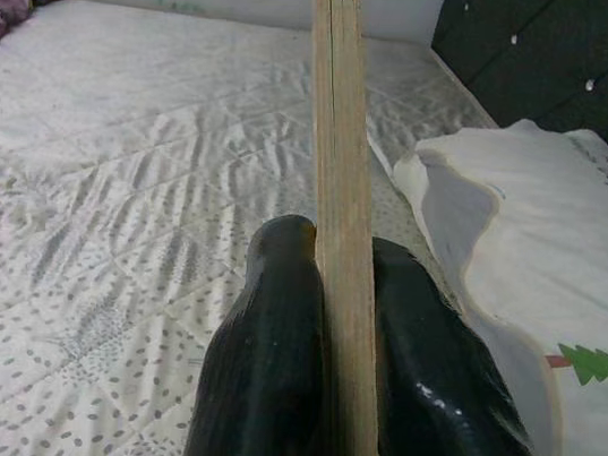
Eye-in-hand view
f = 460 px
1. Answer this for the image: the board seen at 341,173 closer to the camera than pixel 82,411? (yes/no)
Yes.
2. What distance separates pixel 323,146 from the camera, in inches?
3.2 inches.
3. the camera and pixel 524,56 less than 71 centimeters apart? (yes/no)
No.
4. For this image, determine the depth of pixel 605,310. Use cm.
40.9 centimeters.
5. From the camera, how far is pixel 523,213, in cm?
51.1 centimeters.
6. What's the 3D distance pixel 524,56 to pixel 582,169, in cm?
48.9 centimeters.
